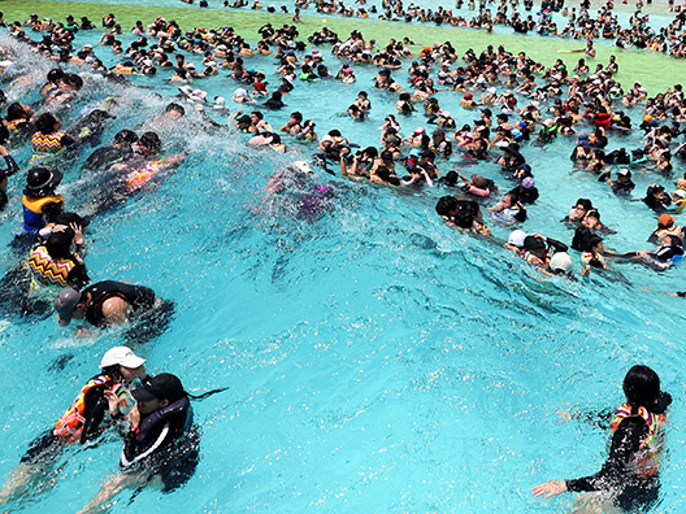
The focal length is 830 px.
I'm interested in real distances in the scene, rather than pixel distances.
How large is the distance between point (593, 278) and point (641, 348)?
2.95 metres

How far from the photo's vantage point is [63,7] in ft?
137

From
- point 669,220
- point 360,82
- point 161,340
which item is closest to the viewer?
point 161,340

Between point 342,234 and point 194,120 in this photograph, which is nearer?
point 342,234

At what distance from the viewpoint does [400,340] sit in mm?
7296

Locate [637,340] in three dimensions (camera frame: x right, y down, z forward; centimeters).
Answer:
(271, 77, 738)

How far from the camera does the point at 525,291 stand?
810 centimetres

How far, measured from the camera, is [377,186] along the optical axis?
42.2 feet

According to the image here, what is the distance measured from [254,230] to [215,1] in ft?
135

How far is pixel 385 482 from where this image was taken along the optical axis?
588cm

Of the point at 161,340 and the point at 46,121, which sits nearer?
the point at 161,340

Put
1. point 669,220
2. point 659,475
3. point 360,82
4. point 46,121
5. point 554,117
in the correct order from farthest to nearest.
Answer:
point 360,82 > point 554,117 > point 46,121 > point 669,220 > point 659,475

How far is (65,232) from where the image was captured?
8.95 metres

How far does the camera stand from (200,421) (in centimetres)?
680

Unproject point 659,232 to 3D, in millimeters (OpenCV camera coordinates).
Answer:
(4986, -383, 12642)

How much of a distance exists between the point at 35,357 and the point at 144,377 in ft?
9.10

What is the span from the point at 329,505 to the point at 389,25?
39124mm

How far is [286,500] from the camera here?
593 cm

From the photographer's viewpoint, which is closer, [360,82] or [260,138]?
[260,138]

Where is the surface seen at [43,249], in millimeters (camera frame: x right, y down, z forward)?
(-3005, -58, 8937)

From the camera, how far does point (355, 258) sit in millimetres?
8656

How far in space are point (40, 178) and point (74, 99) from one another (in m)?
7.41

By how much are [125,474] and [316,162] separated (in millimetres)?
10402
